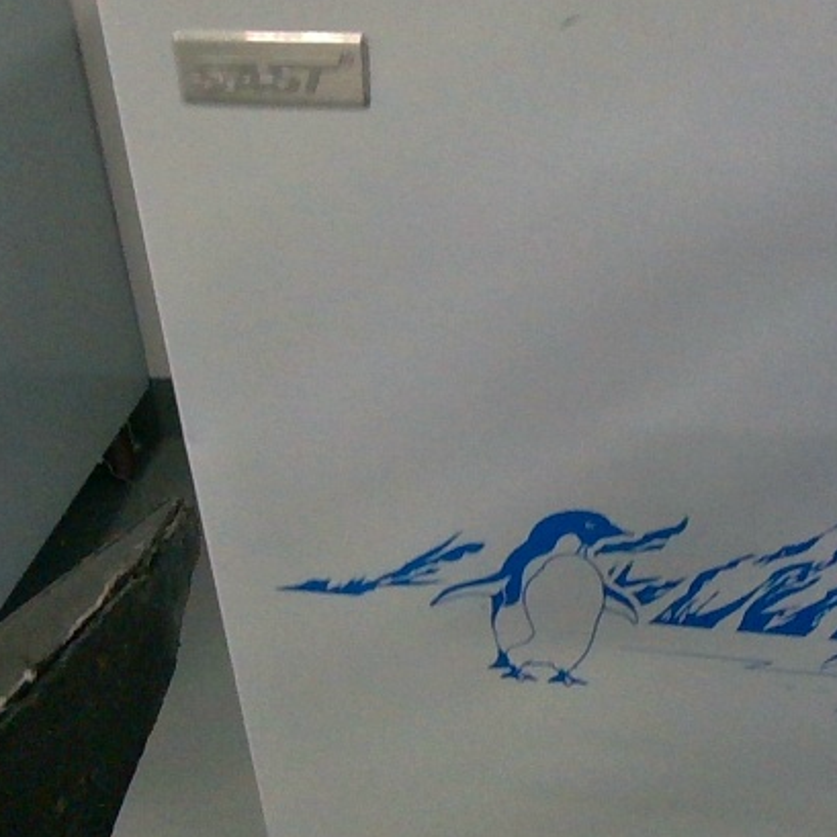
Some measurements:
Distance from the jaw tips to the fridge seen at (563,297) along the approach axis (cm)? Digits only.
21.7
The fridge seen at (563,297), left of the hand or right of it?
right
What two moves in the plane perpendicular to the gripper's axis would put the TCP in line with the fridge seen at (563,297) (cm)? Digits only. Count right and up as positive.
[3.8, -7.1]
